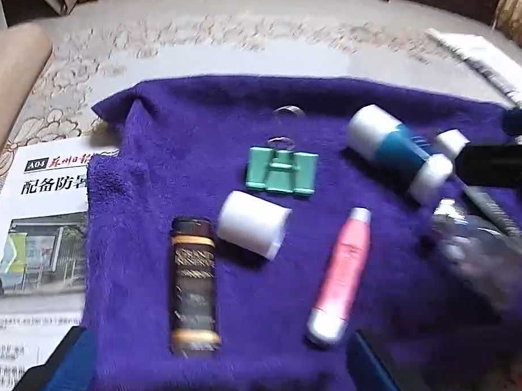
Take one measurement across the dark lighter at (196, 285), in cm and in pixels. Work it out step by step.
Real size ≈ 2.2 cm
Edges: (170, 286), (214, 285)
Apparent size = √((214 − 170)² + (286 − 285)²) = 44 px
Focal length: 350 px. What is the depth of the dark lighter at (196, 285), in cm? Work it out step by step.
Depth = focal length × real size ÷ apparent size = 350 × 2.2 ÷ 44 = 17.5 cm
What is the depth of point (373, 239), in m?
0.20
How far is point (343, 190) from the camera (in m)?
0.22
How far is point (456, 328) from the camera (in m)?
0.17
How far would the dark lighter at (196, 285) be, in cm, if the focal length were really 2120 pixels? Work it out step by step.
Depth = focal length × real size ÷ apparent size = 2120 × 2.2 ÷ 44 = 106.0 cm
